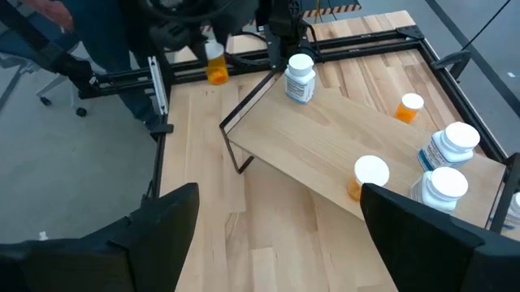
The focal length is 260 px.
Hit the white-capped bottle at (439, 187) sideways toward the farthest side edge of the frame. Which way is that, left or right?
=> left
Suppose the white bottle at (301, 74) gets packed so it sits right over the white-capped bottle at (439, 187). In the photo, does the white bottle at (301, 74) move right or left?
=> right
